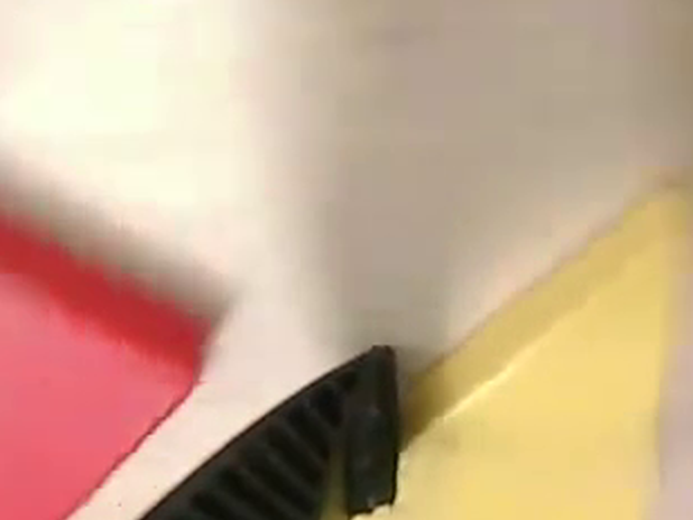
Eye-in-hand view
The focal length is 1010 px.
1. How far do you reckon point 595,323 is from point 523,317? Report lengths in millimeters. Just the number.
8
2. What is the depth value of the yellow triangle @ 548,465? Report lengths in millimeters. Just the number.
130
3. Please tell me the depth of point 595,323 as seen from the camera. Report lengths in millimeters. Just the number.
112
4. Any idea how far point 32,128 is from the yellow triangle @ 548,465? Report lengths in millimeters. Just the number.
73
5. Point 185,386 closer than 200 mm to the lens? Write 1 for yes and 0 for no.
1
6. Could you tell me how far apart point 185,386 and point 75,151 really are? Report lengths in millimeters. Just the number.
30
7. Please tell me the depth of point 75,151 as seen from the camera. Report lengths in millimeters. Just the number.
105
